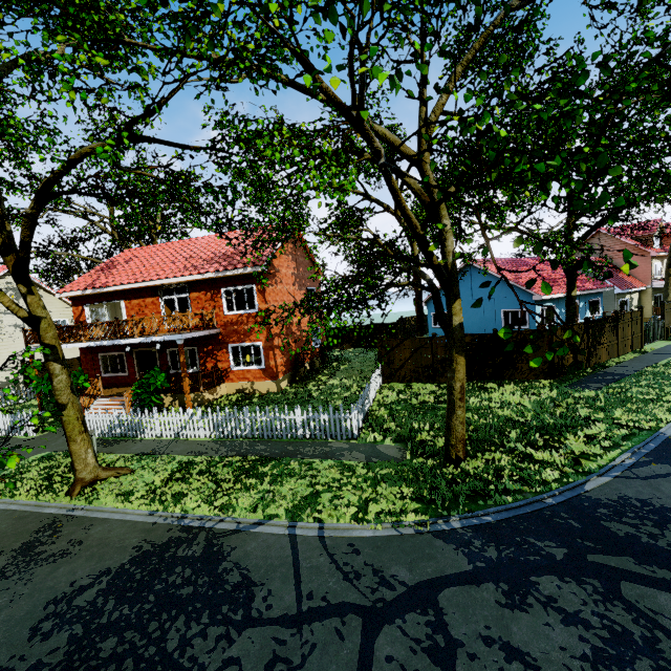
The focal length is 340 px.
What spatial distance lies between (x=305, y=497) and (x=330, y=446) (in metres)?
2.75

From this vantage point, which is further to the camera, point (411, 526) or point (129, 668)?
point (411, 526)

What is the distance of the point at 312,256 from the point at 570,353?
1689cm

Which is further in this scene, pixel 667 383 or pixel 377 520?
pixel 667 383

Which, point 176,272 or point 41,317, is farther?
point 176,272

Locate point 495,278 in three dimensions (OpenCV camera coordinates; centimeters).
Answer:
(1204, -430, 2527)

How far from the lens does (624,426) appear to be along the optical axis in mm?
10648

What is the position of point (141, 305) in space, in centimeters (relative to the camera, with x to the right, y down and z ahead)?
(-1120, -172, 1933)

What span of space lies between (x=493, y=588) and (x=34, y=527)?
33.7ft

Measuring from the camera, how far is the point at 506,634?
4566mm

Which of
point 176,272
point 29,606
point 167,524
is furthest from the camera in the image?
point 176,272

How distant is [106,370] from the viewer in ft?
73.6

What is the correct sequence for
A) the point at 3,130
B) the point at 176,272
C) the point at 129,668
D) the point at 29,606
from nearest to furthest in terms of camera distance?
the point at 129,668
the point at 29,606
the point at 3,130
the point at 176,272

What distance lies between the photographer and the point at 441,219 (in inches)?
361

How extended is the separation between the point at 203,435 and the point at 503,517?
10278 millimetres

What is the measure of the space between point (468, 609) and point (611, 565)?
2631 millimetres

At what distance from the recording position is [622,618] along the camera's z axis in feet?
15.2

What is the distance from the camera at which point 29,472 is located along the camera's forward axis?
11.2 metres

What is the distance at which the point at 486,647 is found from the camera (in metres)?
4.43

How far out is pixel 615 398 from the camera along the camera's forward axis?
1260cm

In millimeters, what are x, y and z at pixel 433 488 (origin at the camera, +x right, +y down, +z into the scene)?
(2411, 3751, 8250)

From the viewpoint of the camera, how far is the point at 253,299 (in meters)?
19.6

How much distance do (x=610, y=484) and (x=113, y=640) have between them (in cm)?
1007
